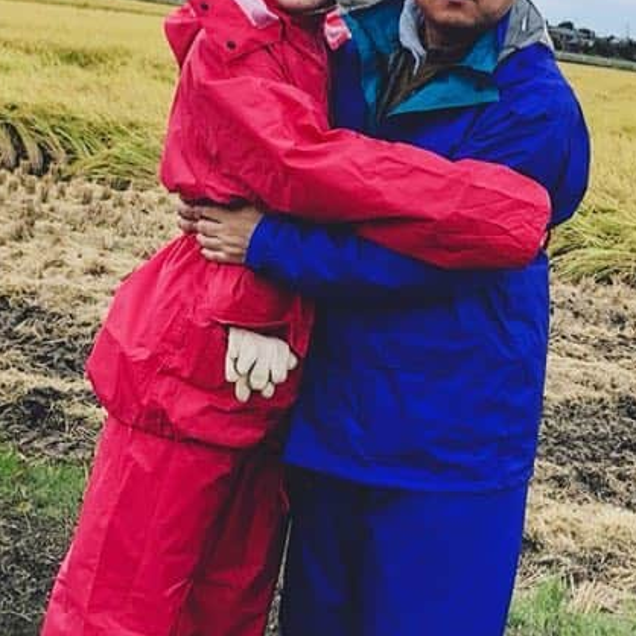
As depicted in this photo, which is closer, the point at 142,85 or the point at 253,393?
the point at 253,393

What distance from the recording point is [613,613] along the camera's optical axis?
4.07 metres

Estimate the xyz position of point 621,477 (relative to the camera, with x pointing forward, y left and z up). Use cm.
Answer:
(550, -119, -63)

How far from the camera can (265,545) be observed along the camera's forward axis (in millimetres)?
2610

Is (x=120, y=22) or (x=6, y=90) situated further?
(x=120, y=22)

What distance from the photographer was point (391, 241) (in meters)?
2.19

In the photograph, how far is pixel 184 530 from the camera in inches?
94.1

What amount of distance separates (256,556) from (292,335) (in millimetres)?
498

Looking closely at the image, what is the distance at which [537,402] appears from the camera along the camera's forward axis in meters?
2.43

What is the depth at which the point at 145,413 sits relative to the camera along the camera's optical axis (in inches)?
91.9

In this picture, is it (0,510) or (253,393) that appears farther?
(0,510)

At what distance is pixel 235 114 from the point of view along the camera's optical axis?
87.2 inches

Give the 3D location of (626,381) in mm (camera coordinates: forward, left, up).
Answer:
(6839, -1507, -309)

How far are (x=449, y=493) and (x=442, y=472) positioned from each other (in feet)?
0.14

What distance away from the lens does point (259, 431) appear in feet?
7.77

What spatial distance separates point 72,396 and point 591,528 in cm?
212

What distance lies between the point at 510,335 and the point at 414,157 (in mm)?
364

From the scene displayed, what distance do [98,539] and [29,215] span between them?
22.5ft

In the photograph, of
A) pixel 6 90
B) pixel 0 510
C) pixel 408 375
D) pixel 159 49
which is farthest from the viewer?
pixel 159 49

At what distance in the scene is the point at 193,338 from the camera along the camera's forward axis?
2302mm

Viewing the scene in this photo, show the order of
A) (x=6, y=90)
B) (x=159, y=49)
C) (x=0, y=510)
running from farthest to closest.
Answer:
(x=159, y=49) > (x=6, y=90) > (x=0, y=510)

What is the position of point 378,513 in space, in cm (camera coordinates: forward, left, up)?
(239, -10, -33)

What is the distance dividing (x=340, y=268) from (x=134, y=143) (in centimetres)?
903
